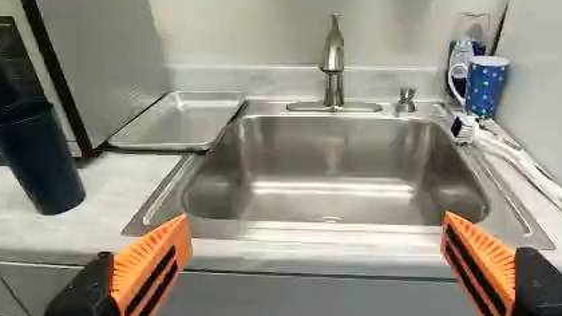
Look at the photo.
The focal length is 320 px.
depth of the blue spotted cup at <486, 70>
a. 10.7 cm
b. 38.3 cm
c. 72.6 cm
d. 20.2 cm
c.
